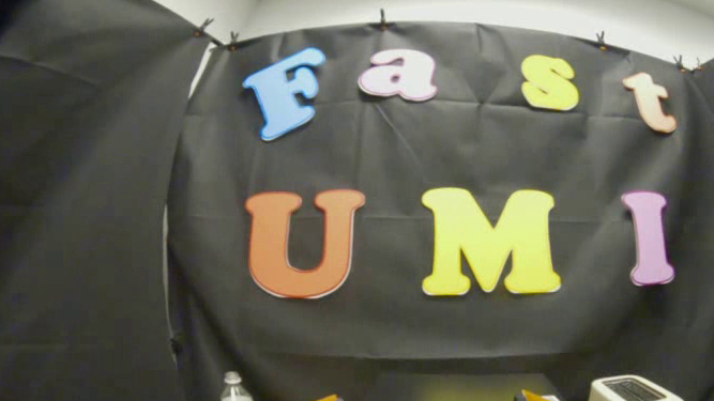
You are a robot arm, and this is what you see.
How much distance separates the camera from the spot at 582,132?
1) 147.0 cm 2) 83.7 cm
Answer: 2
Of the spot at 339,224 and the spot at 473,22, which has the smaller depth?
1) the spot at 473,22 2) the spot at 339,224
Answer: 2
Depth comparison between the spot at 425,371 and the spot at 407,249: which is farther?
1) the spot at 407,249 2) the spot at 425,371
Answer: 1
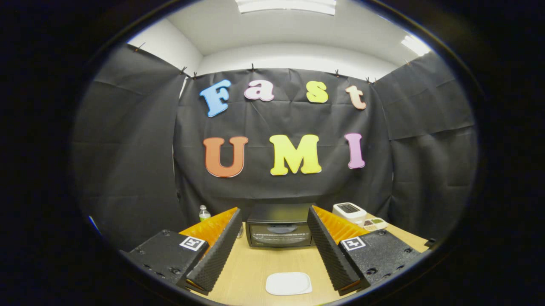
How much distance separates the camera from the toaster oven @ 279,231?
1) 44.1 cm 2) 66.3 cm 3) 99.8 cm
Answer: 1
Of the white toaster @ 349,211 and the spot at 214,70, which has the smaller depth?
1) the white toaster @ 349,211 2) the spot at 214,70
Answer: 1
Depth comparison between the spot at 375,103 and the spot at 250,171: which is farther?
1) the spot at 250,171 2) the spot at 375,103
Answer: 2
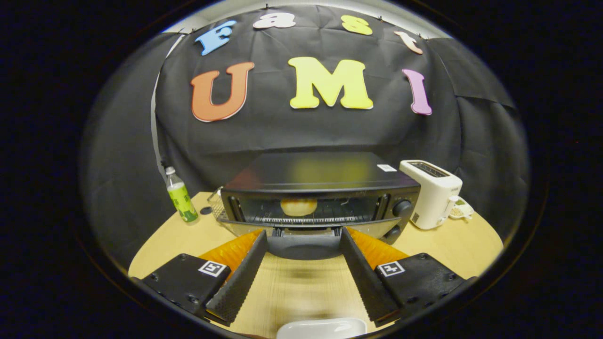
How much distance separates the camera from the oven @ 320,188?
1) 92.3 cm 2) 20.2 cm 3) 43.2 cm 4) 197.0 cm
Answer: 2
Of the spot at 345,271 and the spot at 359,280, which has the smaller depth?
1) the spot at 359,280 2) the spot at 345,271
Answer: 1
Depth comparison between the spot at 366,179 and the spot at 411,166: which is farther?
1) the spot at 411,166 2) the spot at 366,179
Answer: 1
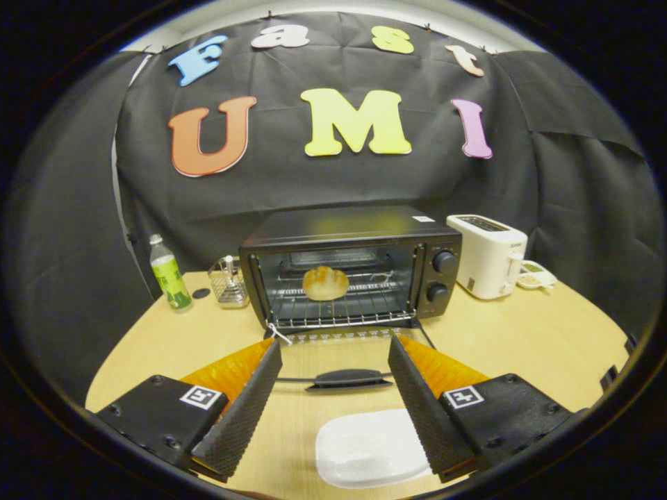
How much distance separates the camera from the green bottle @ 169,274?
1) 22.6 cm 2) 59.7 cm 3) 36.7 cm
Answer: 3
Of the wooden table @ 511,340 and the white toaster @ 489,253, which has the smaller depth?
1) the wooden table 2) the white toaster
Answer: 1
Depth comparison between the toaster oven @ 351,267 and the bread roll @ 326,284: which is farther?
1) the toaster oven 2) the bread roll
Answer: 1
